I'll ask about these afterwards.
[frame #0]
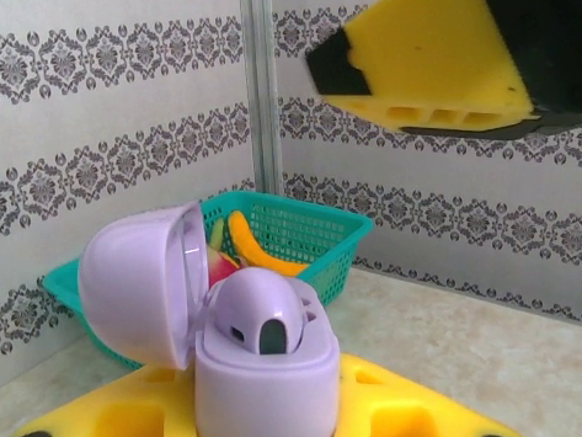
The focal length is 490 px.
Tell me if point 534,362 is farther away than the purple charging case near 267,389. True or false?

True.

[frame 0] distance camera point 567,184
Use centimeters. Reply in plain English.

Estimated at 62.1 centimetres.

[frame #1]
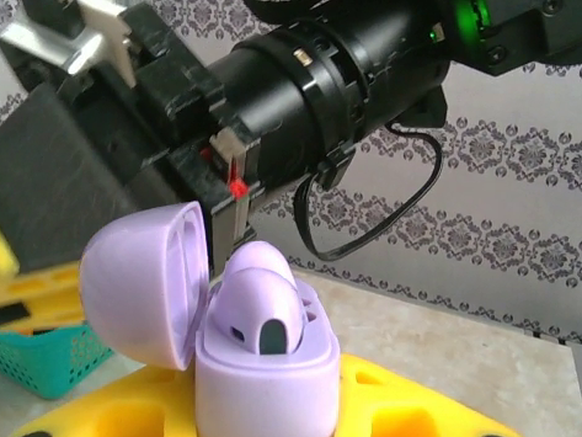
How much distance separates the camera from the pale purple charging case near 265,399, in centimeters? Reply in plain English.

I'd estimate 6.0 centimetres.

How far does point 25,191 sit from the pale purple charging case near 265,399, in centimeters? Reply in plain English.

Roughly 10.1 centimetres.

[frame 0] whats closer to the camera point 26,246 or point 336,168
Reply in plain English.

The nearer one is point 26,246.

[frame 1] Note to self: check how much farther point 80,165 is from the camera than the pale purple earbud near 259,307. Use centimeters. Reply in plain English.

6.8 centimetres farther.

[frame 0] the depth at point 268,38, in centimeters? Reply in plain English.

Somewhere near 77.4 centimetres.

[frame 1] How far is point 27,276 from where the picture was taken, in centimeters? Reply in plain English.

Depth: 12.4 centimetres.

